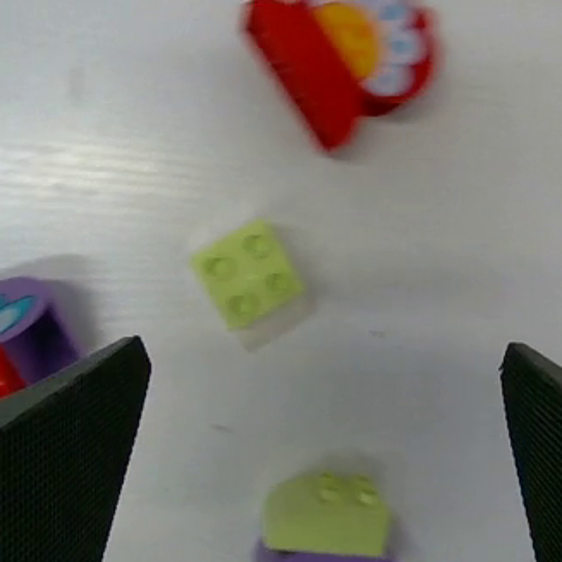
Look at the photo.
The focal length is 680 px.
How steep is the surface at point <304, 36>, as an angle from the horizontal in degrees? Approximately 0 degrees
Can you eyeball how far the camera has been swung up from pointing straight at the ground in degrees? Approximately 7 degrees
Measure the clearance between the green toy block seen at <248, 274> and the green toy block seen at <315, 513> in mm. Approximately 72 millimetres
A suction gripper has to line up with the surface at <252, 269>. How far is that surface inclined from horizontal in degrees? Approximately 0 degrees
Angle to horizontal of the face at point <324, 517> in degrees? Approximately 6 degrees
